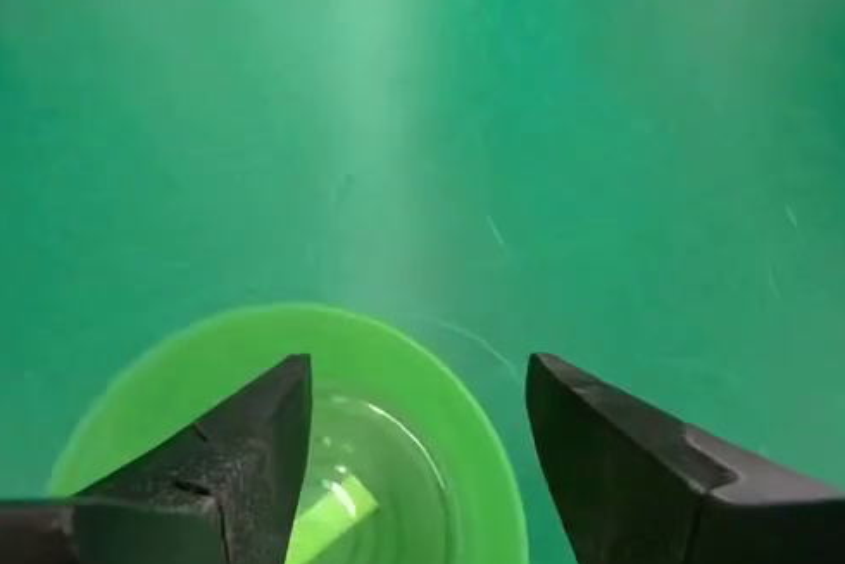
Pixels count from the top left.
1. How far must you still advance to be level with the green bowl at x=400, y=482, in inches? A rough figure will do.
2
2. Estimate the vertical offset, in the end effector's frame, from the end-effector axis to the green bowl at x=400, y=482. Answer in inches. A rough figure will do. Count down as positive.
3
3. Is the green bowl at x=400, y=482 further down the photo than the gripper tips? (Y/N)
Y
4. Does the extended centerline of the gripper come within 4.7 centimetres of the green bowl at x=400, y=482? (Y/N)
N
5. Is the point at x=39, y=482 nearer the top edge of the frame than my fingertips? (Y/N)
N
